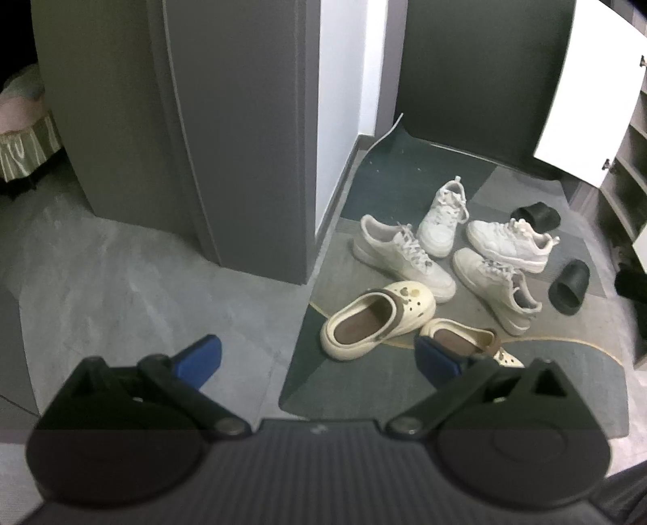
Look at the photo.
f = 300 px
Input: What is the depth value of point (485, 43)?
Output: 792 mm
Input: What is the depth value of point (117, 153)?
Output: 613 mm
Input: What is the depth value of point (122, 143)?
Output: 584 mm
